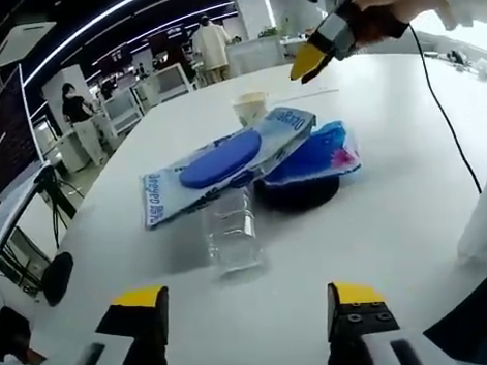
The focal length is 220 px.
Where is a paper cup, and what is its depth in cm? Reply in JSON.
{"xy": [251, 109], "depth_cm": 36.2}
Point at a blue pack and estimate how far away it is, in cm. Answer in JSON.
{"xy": [329, 157], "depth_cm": 27.6}
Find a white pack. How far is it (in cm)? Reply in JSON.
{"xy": [225, 160], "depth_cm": 23.7}
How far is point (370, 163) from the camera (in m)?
0.278
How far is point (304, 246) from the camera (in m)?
0.214
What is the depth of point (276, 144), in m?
0.226
